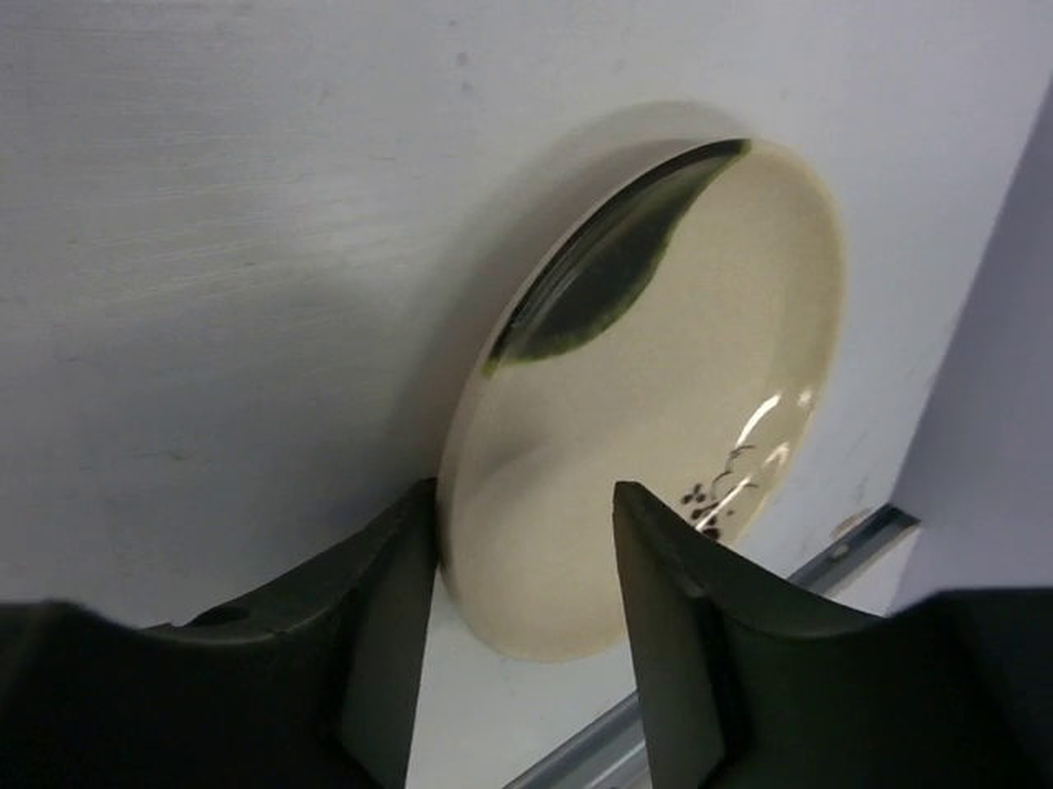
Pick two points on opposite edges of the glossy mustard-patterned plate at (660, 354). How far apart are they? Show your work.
Physical size ~ 15.1 cm
Opposite edges: (477, 634), (803, 164)
Apparent size = sqrt((803 - 477)**2 + (634 - 164)**2) = 572 px
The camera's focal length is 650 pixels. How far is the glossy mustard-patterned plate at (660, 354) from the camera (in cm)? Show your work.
Distance from the camera = focal length * physical size / apparent size = 650 * 15.1 / 572 = 17.2 cm
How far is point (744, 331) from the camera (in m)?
0.195
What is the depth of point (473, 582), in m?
0.163
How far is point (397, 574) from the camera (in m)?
0.102
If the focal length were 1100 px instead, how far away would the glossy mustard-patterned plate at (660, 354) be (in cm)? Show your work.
Distance from the camera = focal length * physical size / apparent size = 1100 * 15.1 / 572 = 29.0 cm
